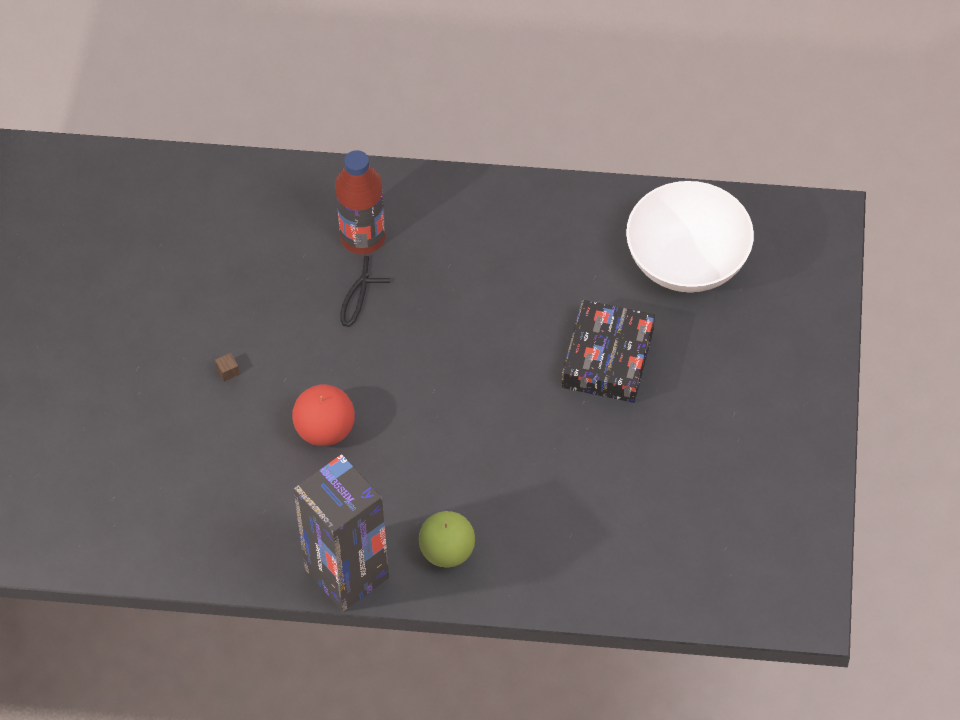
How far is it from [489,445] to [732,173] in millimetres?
1293

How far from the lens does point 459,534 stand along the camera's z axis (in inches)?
134.16

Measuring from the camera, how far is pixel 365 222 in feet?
11.899

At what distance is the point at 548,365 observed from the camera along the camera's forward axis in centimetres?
359.7

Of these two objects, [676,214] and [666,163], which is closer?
[676,214]

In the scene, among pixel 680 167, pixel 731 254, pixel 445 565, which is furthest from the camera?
pixel 680 167

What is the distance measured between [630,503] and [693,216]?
421mm

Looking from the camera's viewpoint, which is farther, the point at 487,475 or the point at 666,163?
the point at 666,163

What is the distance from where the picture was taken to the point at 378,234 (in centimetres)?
366.6

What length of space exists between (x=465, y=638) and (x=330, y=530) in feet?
3.430

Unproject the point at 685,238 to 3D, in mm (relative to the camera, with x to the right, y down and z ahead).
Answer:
(265, -156, 3689)

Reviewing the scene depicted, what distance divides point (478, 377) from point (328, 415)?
0.214 m

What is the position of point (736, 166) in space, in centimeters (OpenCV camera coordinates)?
(42.1, -31.8, 470.3)

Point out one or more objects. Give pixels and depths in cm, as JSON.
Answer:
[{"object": "box", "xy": [608, 351], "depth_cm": 356.2}]

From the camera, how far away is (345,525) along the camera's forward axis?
325.8 centimetres

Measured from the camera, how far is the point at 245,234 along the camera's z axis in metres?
3.706

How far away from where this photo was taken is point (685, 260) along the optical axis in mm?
3671

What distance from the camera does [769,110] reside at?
4.761 m
